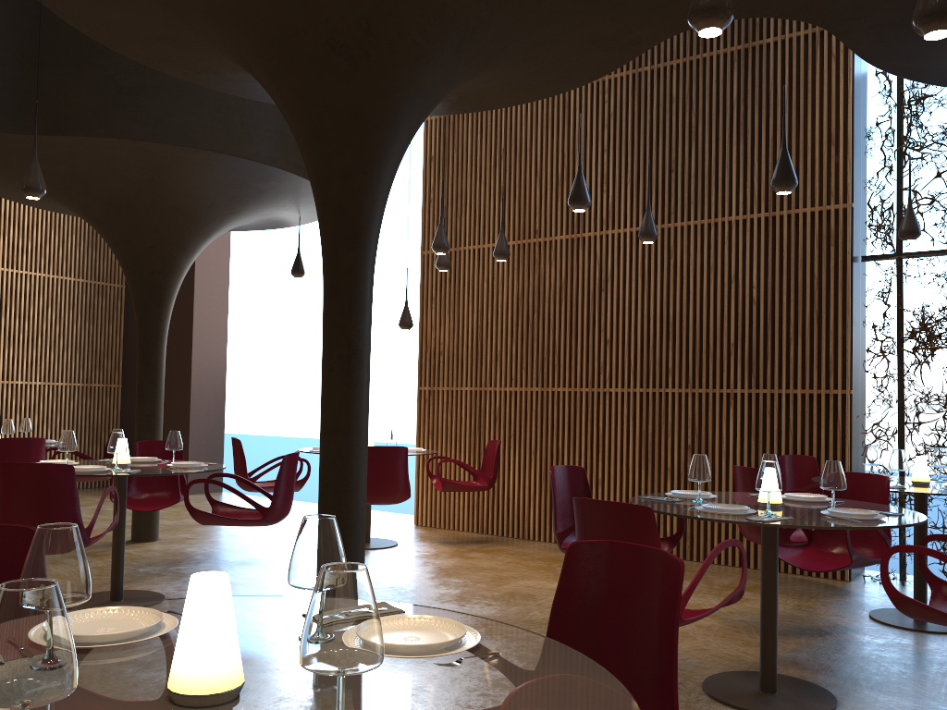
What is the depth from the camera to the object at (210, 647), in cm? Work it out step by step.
Edge pixels: (205, 571), (205, 707)
True size across the line of sight ≈ 26.4 cm
Apparent size = 707 - 571 = 136 px
Focal length ≈ 820 px
Depth = focal length × true size / apparent size = 820 × 26.4 / 136 = 159.2 cm
